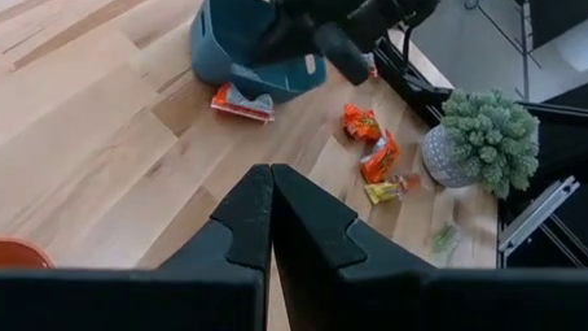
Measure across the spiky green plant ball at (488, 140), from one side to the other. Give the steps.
Physical size ≈ 11.1 cm
Edge pixels: (466, 171), (516, 104)
Apparent size = √((516 - 466)² + (171 - 104)²) = 84 px
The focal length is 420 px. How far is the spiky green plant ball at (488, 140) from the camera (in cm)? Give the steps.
Depth = focal length · physical size / apparent size = 420 · 11.1 / 84 = 55.5 cm
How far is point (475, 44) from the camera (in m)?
3.885
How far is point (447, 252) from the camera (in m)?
0.546
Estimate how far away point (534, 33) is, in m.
4.490
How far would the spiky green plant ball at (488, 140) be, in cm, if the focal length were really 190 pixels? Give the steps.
Depth = focal length · physical size / apparent size = 190 · 11.1 / 84 = 25.1 cm
